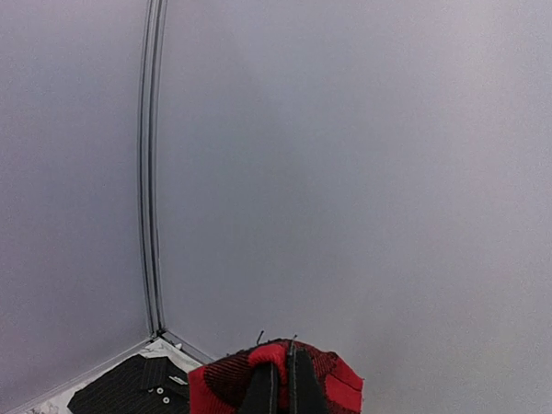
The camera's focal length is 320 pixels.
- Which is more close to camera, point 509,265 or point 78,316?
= point 509,265
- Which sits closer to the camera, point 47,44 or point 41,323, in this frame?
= point 47,44
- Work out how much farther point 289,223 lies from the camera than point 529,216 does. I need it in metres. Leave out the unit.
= 0.186
